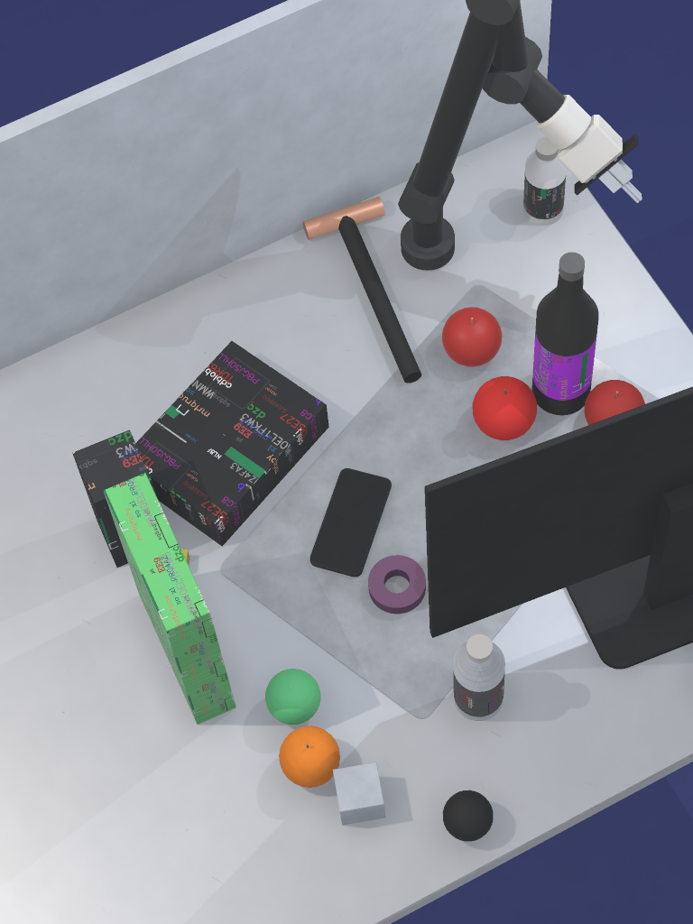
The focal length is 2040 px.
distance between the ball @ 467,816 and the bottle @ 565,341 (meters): 0.58
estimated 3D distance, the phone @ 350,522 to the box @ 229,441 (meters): 0.18
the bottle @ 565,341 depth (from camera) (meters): 2.48
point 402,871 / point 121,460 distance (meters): 0.59
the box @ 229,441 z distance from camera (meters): 2.58
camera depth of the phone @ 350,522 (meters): 2.58
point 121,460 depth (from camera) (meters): 2.44
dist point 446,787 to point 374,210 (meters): 0.81
